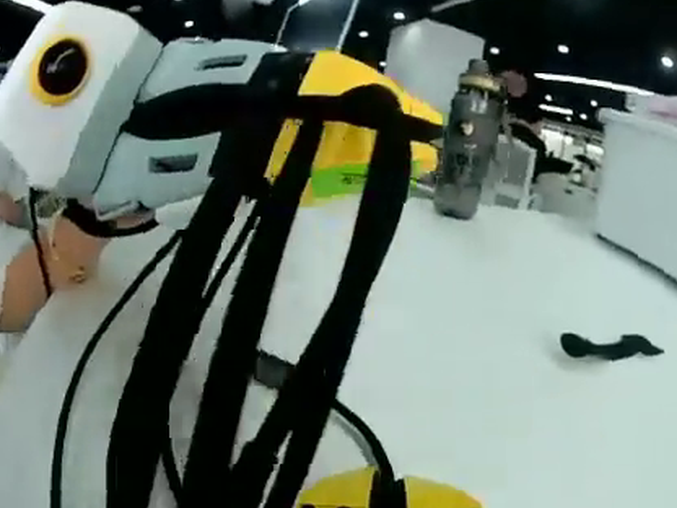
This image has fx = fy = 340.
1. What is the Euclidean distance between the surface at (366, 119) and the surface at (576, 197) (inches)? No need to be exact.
approx 105 inches
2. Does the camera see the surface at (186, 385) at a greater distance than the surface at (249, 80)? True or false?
true
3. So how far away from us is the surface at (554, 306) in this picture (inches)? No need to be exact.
Maybe 10 inches.
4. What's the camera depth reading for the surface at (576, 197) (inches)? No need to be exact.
That's 82 inches.
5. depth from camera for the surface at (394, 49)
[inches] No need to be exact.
Estimated at 172 inches.
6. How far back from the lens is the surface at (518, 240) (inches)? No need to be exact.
17 inches or so.
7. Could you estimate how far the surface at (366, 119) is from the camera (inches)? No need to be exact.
Approximately 4 inches.
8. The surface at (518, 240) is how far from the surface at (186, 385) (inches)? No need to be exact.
It comes to 17 inches.
